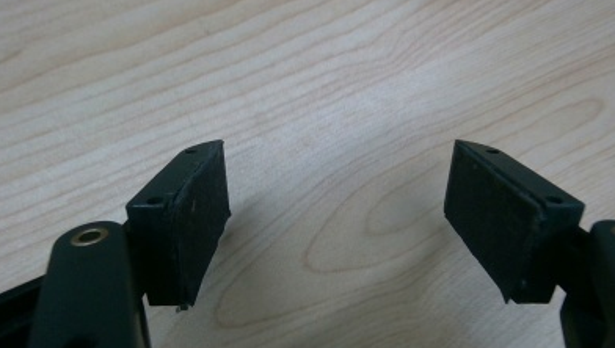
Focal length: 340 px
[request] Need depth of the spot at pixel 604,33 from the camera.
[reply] Approximately 140 mm.
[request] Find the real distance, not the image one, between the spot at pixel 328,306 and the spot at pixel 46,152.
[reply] 109 mm
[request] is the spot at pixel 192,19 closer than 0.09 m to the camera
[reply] no
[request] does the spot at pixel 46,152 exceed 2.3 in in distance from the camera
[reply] yes
